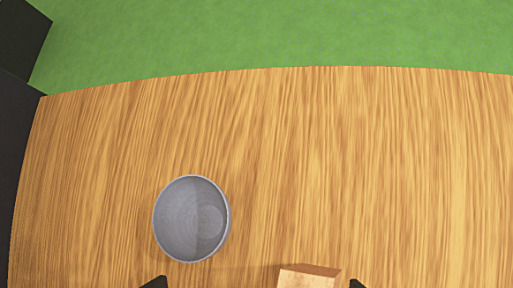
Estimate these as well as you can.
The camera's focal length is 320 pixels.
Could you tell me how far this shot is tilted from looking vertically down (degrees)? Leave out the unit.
26
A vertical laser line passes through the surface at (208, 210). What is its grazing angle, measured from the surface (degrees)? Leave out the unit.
90
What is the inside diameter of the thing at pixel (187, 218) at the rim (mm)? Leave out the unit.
91
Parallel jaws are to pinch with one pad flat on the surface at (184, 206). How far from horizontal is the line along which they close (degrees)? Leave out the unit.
39
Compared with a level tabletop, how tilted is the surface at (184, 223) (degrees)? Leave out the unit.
46
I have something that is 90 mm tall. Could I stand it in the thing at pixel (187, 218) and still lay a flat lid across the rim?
No
